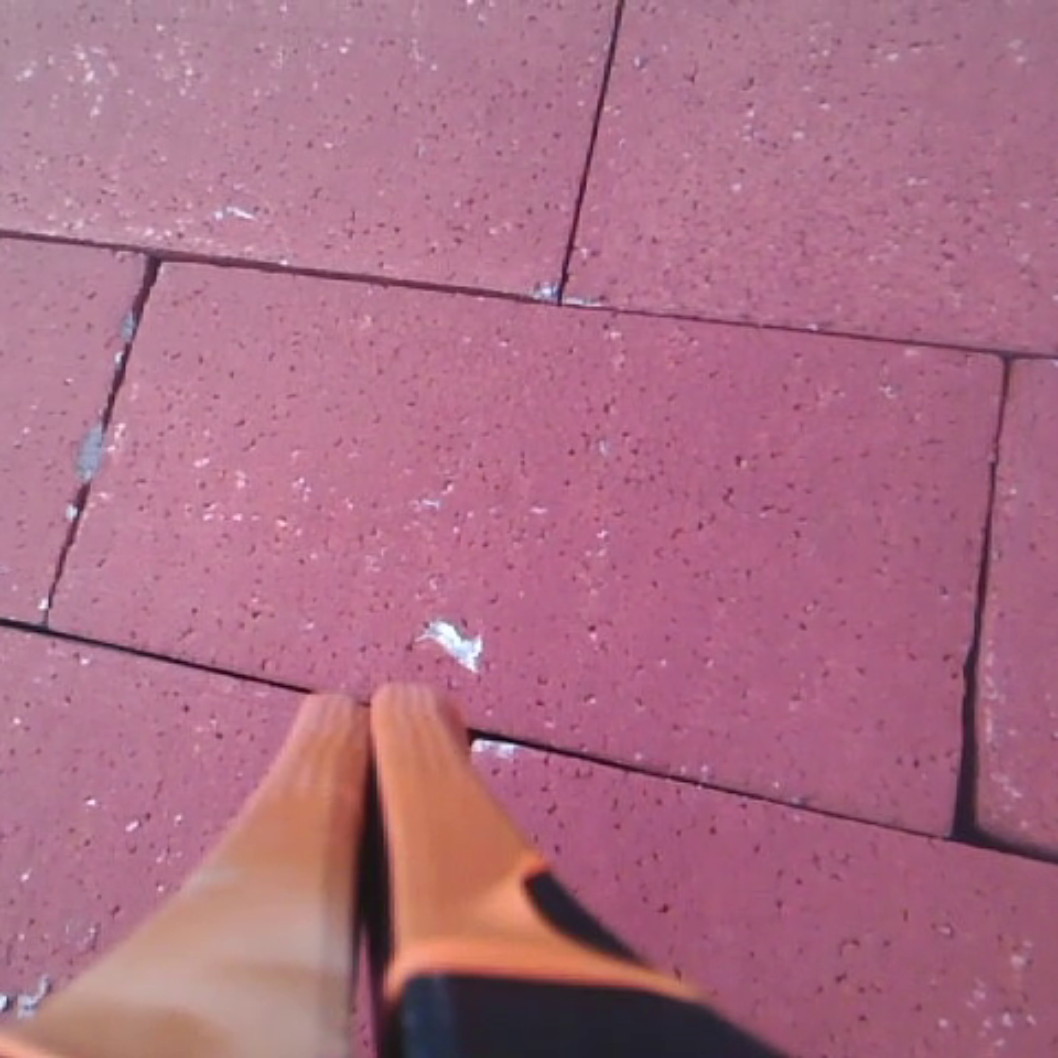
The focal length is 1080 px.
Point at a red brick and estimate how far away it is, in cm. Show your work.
Pixel: (699, 534)
Opposite edges: (96, 487), (973, 595)
Size in pixels = sqrt((973 - 96)^2 + (595 - 487)^2) = 884 px
Actual size ≈ 23.3 cm
Depth = focal length * actual size / size in pixels = 1080 * 23.3 / 884 = 28.5 cm
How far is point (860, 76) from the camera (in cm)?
30.0
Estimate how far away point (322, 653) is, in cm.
29.1
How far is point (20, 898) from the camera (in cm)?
29.1
